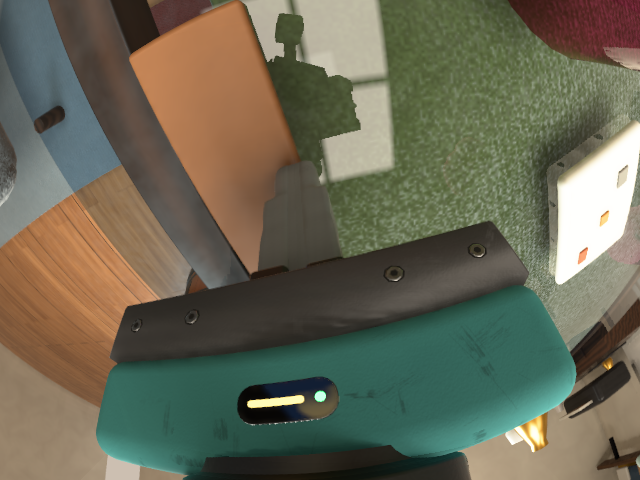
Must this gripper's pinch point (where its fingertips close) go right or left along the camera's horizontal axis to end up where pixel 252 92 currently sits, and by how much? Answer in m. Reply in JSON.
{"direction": "left", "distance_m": 0.020}

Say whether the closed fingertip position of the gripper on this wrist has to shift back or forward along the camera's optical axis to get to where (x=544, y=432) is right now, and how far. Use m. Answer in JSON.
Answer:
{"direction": "forward", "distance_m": 0.352}

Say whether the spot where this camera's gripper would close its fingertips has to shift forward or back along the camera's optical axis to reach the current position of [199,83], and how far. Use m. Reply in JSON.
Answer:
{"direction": "back", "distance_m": 0.040}

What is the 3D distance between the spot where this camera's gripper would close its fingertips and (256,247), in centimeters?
5.5

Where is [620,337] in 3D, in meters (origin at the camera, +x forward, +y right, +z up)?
(1.105, 2.123, -0.689)

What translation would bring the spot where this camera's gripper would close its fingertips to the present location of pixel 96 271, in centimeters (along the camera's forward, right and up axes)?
(107.3, -121.9, -20.6)

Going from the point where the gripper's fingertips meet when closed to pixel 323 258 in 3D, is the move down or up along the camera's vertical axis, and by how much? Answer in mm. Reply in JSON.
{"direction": "down", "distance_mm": 38}

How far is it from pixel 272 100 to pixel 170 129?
5.3 cm

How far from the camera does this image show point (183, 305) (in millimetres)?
69

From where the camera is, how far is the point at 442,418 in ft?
0.12

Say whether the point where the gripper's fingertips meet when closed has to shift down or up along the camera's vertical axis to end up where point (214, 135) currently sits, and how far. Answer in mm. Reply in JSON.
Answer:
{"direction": "up", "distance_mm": 19}

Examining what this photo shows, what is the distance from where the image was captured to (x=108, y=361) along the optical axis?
1.96 meters

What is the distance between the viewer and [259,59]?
0.348 feet

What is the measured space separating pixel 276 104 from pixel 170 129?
0.06 m

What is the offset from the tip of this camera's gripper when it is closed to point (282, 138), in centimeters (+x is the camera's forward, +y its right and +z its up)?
(-1.6, -0.7, 1.7)

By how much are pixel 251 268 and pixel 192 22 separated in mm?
152

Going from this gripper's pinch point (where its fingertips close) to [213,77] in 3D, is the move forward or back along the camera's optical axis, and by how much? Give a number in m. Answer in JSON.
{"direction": "back", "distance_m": 0.041}

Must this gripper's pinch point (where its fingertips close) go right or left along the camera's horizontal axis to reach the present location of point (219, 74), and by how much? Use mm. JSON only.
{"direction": "left", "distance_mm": 34}

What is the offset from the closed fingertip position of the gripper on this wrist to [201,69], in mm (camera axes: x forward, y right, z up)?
(-44, -42, 44)

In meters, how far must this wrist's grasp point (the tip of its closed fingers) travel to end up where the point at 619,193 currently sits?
0.32
